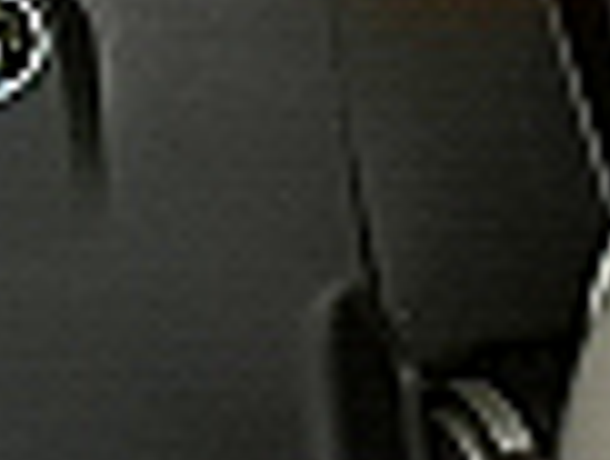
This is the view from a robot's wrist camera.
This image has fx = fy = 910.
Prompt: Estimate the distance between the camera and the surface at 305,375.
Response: 44.3 cm.

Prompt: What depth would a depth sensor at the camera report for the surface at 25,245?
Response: 44.3 cm.

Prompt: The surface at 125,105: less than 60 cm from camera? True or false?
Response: True.

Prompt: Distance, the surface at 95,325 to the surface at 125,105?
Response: 10.8 cm.

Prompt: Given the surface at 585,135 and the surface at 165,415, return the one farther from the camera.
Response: The surface at 585,135.

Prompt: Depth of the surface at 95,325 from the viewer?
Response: 44.1 cm.

